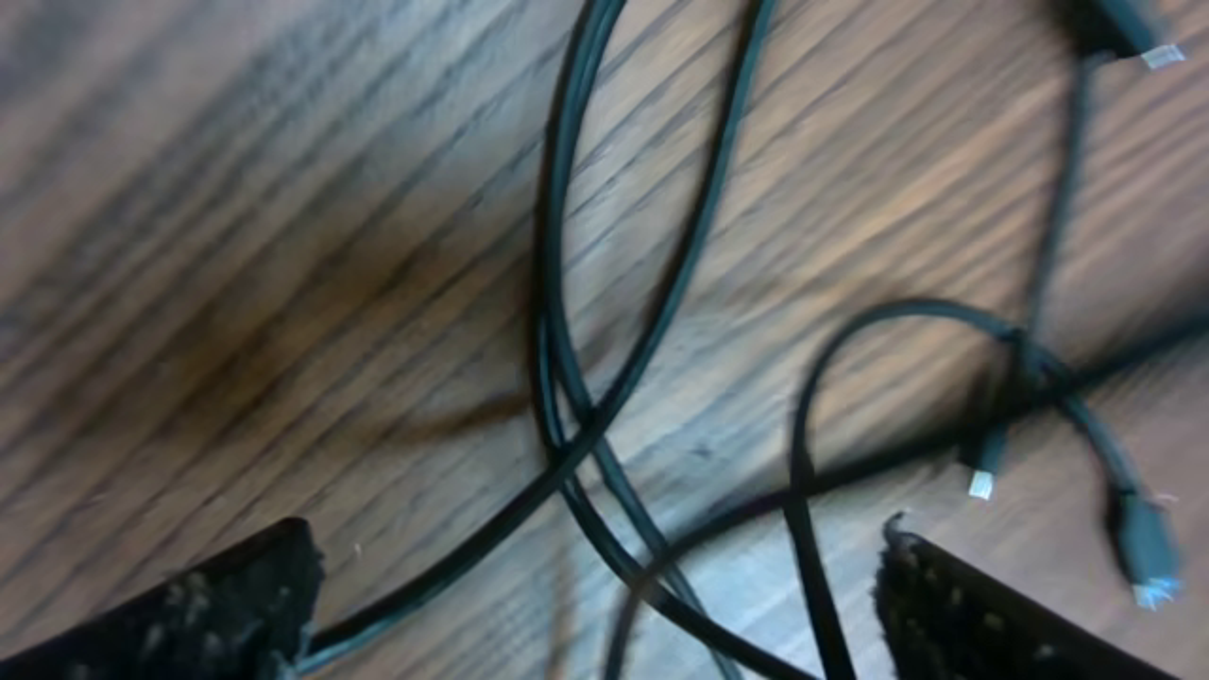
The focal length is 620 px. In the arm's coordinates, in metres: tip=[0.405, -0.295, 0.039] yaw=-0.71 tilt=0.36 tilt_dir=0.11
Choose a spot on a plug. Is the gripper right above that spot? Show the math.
Plug: at (1140, 529)
Where the gripper would land: (555, 459)
Gap right in the picture ≈ 0.183 m
Gap up in the picture ≈ -0.042 m
Picture right, in the arm's axes = (cos(yaw), sin(yaw)) = (cos(-0.71), sin(-0.71)) = (0.758, -0.652)
Picture up, in the arm's axes = (-sin(yaw), cos(yaw)) = (0.652, 0.758)
Move = gap right * picture right + gap up * picture up = 0.183 * (0.758, -0.652) + (-0.042) * (0.652, 0.758) = (0.111, -0.151) m
New position = tip + move = (0.405, -0.295) + (0.111, -0.151) = (0.516, -0.446) m
Length of the move = sqrt(0.111^2 + (-0.151)^2) = 0.187 m
Lined up (within 0.02 m)? 0.187 >= 0.02, so no
